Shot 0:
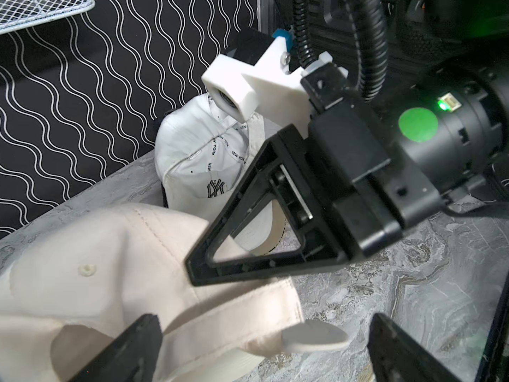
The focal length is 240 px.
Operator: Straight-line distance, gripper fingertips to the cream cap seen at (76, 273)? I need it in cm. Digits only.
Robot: 10.9
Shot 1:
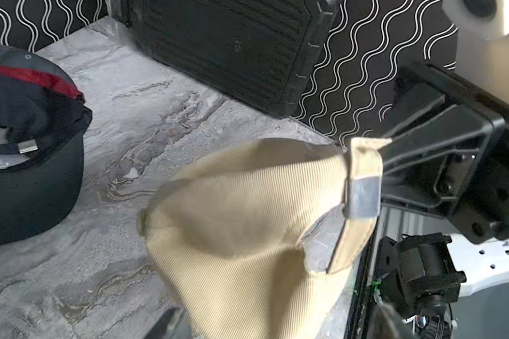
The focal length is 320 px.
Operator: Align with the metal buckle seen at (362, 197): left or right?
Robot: right
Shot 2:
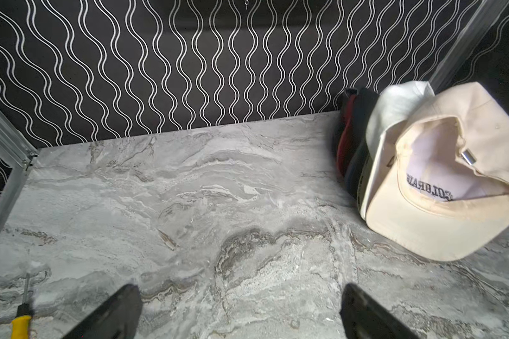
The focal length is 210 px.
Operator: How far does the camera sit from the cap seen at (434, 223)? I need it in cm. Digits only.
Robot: 34.6
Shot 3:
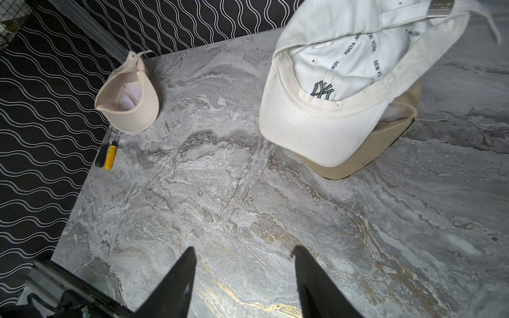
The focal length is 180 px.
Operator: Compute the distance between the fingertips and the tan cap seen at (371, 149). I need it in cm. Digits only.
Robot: 24.3
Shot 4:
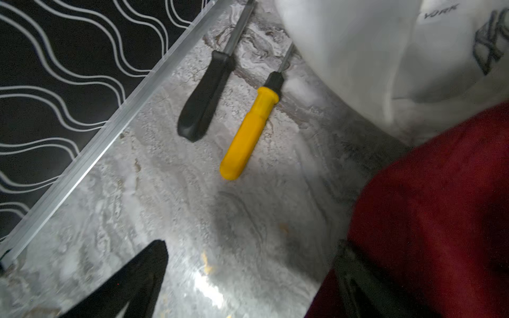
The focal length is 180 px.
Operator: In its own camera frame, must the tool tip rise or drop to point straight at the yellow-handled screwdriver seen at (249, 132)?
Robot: up
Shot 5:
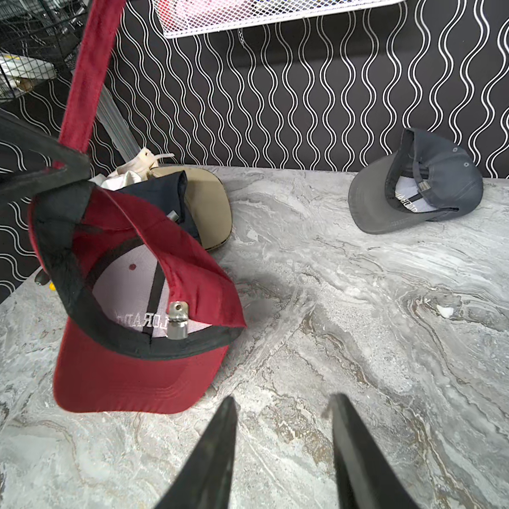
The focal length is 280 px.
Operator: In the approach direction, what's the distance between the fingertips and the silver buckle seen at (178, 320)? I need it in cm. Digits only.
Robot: 17.4
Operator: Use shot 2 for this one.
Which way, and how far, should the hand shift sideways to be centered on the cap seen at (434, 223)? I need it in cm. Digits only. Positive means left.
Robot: -31.7
